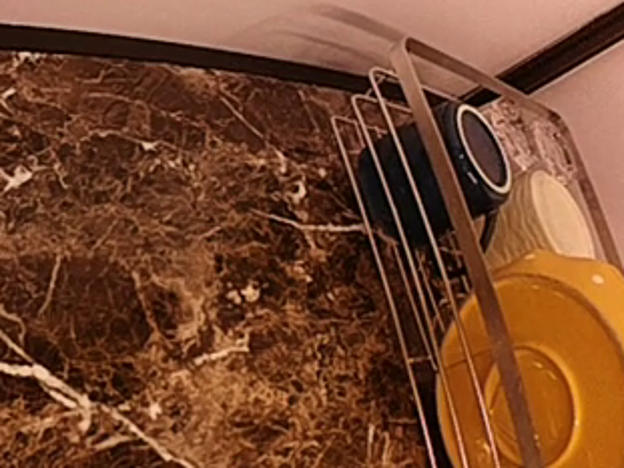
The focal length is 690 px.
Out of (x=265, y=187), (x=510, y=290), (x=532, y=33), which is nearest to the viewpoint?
(x=510, y=290)

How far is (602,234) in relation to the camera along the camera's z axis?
645mm

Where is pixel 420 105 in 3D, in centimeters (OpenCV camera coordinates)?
(7.3, -8.5, 45.2)

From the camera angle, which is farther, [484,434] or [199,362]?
[484,434]

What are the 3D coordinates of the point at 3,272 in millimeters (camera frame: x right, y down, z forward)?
(-149, 17, 310)

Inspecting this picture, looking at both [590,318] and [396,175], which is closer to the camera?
[590,318]

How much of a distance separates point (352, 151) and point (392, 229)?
0.320 ft

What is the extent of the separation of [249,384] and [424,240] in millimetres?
189

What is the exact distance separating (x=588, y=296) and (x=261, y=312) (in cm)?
19.8

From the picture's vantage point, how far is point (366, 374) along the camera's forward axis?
1.547 feet

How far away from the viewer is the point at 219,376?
380mm

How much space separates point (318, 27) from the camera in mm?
563

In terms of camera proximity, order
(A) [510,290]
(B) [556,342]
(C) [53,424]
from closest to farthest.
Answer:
(C) [53,424] → (B) [556,342] → (A) [510,290]

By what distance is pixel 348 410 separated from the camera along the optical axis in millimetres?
445

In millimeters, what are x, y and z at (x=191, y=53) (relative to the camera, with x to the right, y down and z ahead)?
(-86, -135, 497)

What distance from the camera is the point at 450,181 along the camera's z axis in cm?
43.5

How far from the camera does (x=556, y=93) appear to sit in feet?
2.68

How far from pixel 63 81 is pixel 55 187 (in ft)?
0.25

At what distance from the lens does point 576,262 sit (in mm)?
403

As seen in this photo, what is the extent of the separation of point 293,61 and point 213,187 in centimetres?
20.7

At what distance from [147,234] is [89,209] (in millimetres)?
38

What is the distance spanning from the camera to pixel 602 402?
367mm

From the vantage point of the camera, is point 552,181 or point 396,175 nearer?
point 396,175
